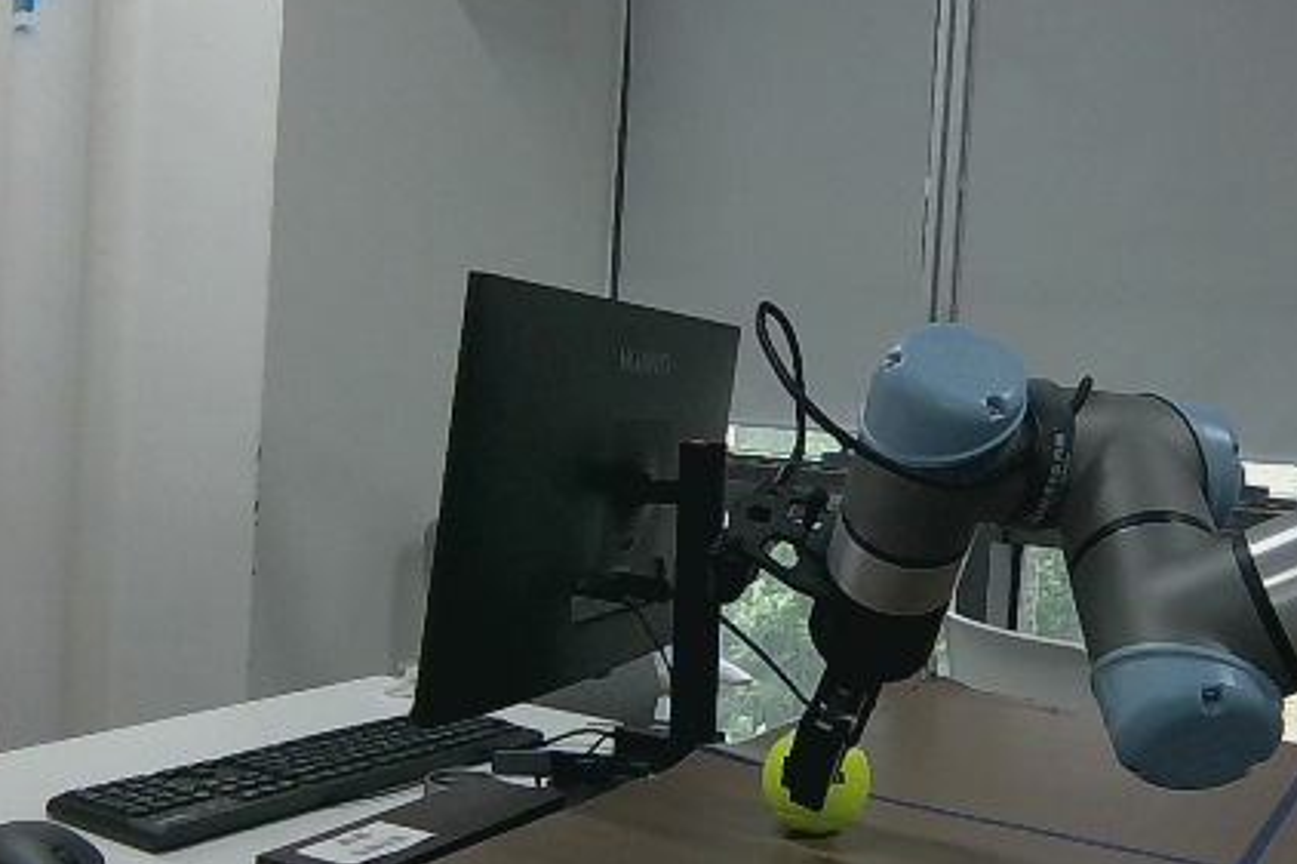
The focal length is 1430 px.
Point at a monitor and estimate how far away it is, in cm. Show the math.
Position in the image: (585, 398)
Edge pixels: (567, 687), (608, 299)
Span in the image = √((608 - 567)² + (687 - 299)²) = 390 px
True span ≈ 31.5 cm
Distance = focal length × true span / span in the image = 1430 × 31.5 / 390 = 115.5 cm
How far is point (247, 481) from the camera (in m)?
2.241
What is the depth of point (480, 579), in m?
1.005
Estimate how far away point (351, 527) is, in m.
2.417
